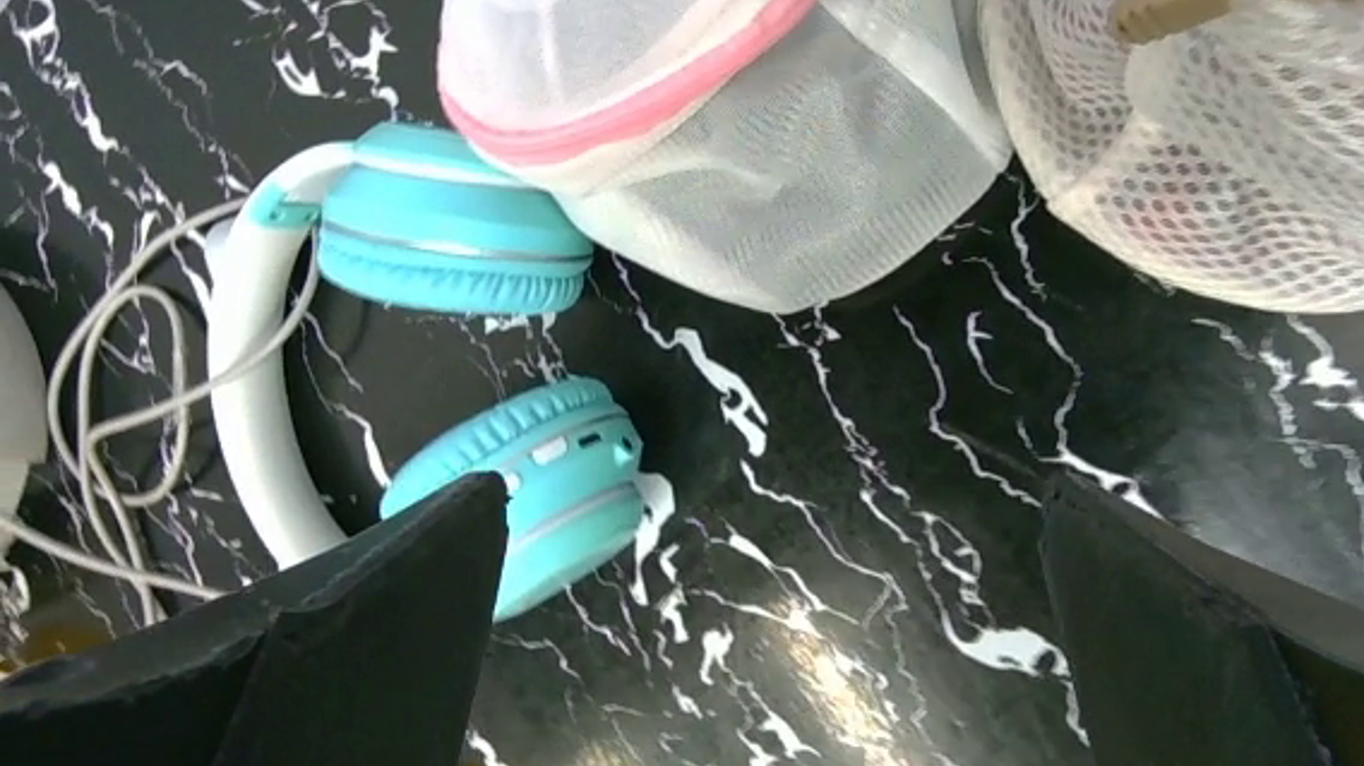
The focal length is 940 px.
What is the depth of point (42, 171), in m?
0.42
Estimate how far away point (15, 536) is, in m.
0.45
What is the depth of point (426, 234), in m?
0.28
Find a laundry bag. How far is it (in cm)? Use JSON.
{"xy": [712, 42], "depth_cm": 22.5}
